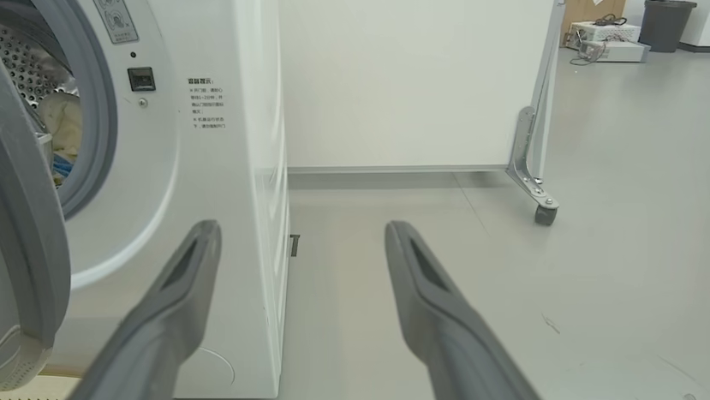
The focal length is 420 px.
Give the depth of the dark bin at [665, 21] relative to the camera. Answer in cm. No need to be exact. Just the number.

276

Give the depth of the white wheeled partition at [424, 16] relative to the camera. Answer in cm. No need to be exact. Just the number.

92

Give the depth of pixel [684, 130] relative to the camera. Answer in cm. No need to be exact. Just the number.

156

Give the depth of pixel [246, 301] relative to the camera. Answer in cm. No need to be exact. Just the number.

45

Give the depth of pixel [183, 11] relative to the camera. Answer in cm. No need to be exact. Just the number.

32

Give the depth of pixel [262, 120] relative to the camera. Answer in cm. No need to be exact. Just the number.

42

